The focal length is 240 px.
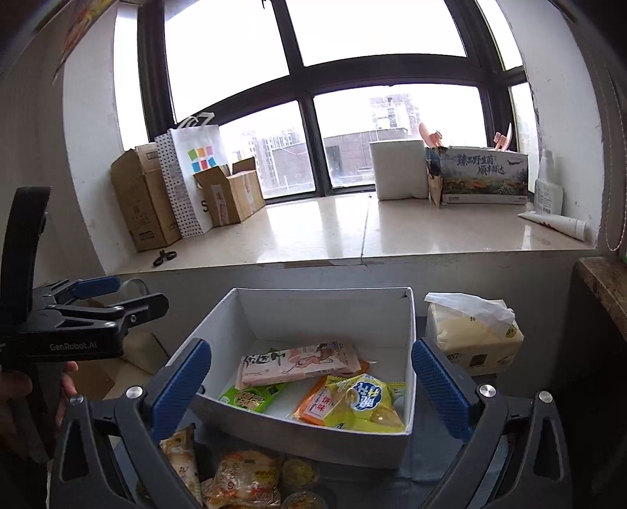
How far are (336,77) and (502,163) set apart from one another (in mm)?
631

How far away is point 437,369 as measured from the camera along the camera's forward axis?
79 millimetres

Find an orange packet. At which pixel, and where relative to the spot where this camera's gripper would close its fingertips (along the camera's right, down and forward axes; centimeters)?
(314, 405), offset (0.6, 13.9, 15.1)

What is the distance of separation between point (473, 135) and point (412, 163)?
0.389 metres

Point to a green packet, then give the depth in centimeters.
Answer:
[251, 397], 31.0 centimeters

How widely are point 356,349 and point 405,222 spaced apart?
0.296 meters

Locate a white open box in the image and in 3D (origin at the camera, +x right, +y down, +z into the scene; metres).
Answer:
(325, 309), at (0.026, 0.058, 0.360)

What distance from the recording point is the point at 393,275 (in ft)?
1.275

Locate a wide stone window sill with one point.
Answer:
[353, 231]

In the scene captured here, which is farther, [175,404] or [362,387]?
[362,387]

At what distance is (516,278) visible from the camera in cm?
31.7

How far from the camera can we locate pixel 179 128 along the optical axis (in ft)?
2.155

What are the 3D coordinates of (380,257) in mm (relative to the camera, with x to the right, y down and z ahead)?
(117, -23, 383)

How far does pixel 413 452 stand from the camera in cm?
20.6

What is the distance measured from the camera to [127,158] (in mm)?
607

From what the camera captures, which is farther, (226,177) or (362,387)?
(226,177)

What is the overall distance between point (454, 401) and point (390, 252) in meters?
0.346

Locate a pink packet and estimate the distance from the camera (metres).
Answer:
(298,362), 0.334 metres

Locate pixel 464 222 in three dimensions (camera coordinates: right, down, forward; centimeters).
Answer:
(34.3, -10.8, 44.5)

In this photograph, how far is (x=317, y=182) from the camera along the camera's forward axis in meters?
0.896

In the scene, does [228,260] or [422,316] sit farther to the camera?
[228,260]

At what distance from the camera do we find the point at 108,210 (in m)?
0.683

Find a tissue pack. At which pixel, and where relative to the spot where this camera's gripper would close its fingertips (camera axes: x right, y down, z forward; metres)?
[474, 337], offset (0.210, 0.048, 0.117)
